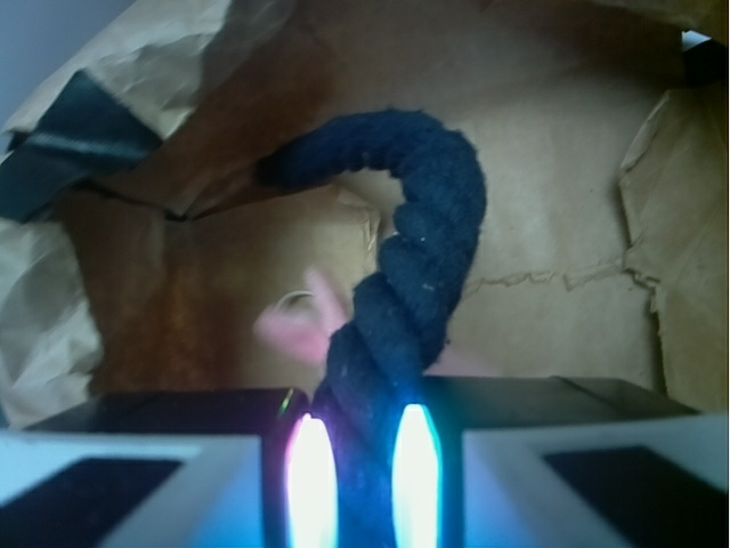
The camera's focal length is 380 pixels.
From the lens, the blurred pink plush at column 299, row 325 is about 172 mm away.
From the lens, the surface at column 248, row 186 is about 178 mm away.
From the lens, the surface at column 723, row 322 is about 132 mm away.
